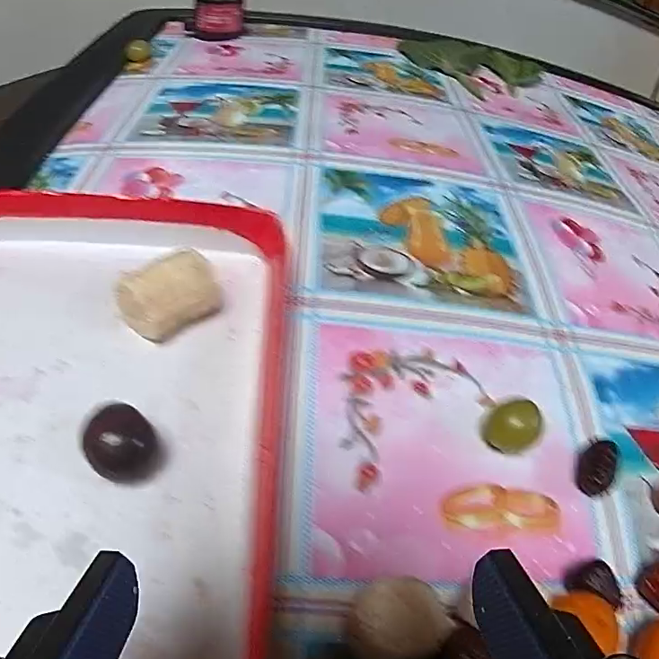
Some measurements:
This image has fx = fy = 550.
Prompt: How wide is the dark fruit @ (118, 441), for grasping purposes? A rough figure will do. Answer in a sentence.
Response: The dark fruit @ (118, 441) is approximately 3 cm in width.

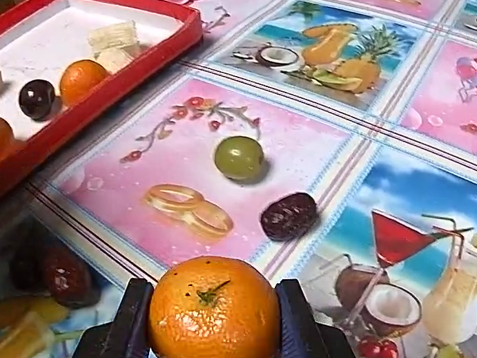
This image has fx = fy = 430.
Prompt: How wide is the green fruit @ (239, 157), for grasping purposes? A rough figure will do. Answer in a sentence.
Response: The green fruit @ (239, 157) is approximately 3 cm in width.

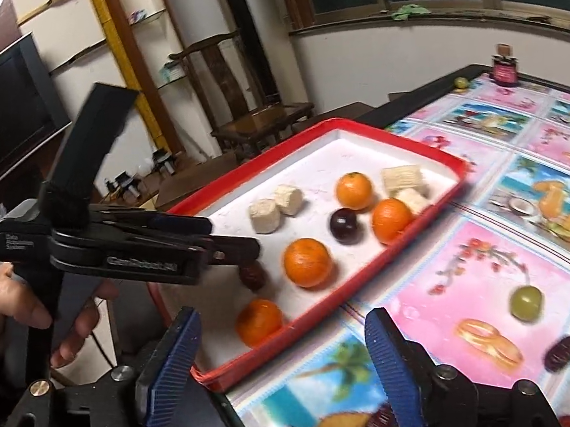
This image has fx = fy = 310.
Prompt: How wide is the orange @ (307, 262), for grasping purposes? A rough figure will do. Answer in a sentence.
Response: The orange @ (307, 262) is approximately 3 cm in width.

